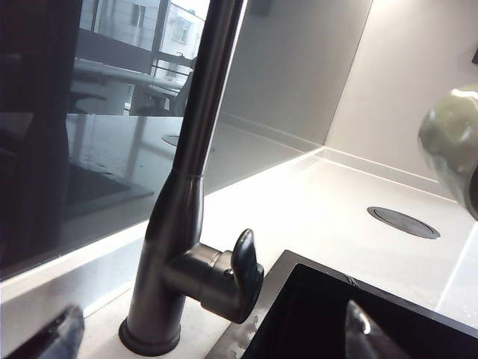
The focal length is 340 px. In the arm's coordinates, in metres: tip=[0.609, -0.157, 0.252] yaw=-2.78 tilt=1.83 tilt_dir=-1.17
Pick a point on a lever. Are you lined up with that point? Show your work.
Lever: pixel (243, 265)
Going straight down, the gripper lands: below the image
Offset right in the image ≈ 0.013 m
Offset up in the image ≈ 0.080 m
Image right, in the arm's axes = (cos(yaw), sin(yaw)) = (cos(-2.78), sin(-2.78)) = (-0.935, -0.354)
Image up, in the arm's axes = (-sin(yaw), cos(yaw)) = (0.354, -0.935)
Move = offset right · image right + offset up · image up = 0.013 · (-0.935, -0.354) + 0.080 · (0.354, -0.935) = (0.016, -0.079) m
Target = tip + move = (0.609, -0.157) + (0.016, -0.079) = (0.625, -0.236) m
Length of the move = √(0.016² + (-0.079)²) = 0.081 m
Lined up (within 0.02 m)? 0.081 ≥ 0.02, so no
